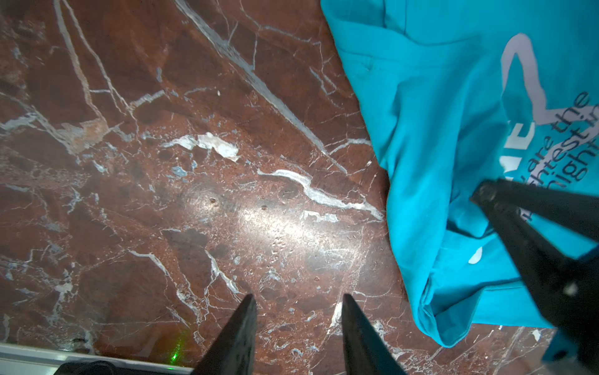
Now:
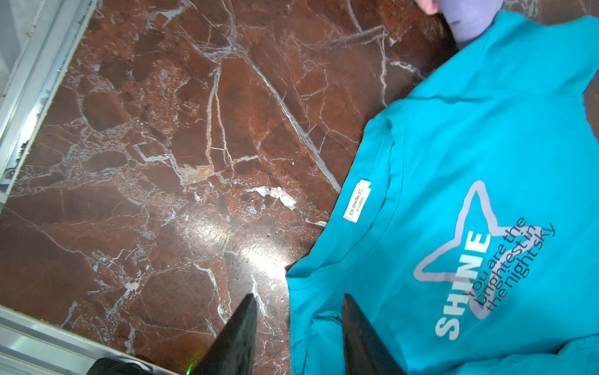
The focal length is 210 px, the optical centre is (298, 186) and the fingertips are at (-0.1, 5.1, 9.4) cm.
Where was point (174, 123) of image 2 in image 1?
[20, 62]
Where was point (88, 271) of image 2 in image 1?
[2, 281]
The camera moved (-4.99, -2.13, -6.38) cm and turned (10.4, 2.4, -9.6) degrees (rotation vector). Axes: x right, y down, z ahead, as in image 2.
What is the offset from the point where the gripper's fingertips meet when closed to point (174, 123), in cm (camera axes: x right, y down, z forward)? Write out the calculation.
In image 1: (20, 62)
Lens distortion: small
Corrected for the turn = (20, 62) rotated by (-10.4, -2.4, 9.6) degrees = (46, 63)
Shift in x = 46 - 174 = -128 px
Pixels from centre = 46 - 298 = -252 px
Depth = (focal length · move right - pixels from centre · move ahead) / shift = (210 · (-4.99) - (-252) · (-6.38)) / (-128) = (-1047.9 - 1607.76) / (-128) = -2655.66 / (-128) = 20.7 cm
Right of the camera ≈ -12.2 cm
Down from the camera ≈ -5.8 cm
Offset = (right, down, depth) - fingertips = (-12.2, -5.8, 20.7) - (-0.1, 5.1, 9.4) = (-12.1, -10.9, 11.3) cm
Between the fingers? no
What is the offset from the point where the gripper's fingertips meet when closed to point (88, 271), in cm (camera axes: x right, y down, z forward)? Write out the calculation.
In image 1: (2, 281)
Lens distortion: small
Corrected for the turn = (2, 281) rotated by (-10.4, -2.4, 9.6) degrees = (-72, 277)
Shift in x = -72 - 88 = -160 px
Pixels from centre = -72 - 298 = -370 px
Depth = (focal length · move right - pixels from centre · move ahead) / shift = (210 · (-4.99) - (-370) · (-6.38)) / (-160) = (-1047.9 - 2360.6) / (-160) = -3408.5 / (-160) = 21.3 cm
Right of the camera ≈ -21.4 cm
Down from the camera ≈ 8.0 cm
Offset = (right, down, depth) - fingertips = (-21.4, 8.0, 21.3) - (-0.1, 5.1, 9.4) = (-21.3, 2.9, 11.9) cm
Between the fingers? no
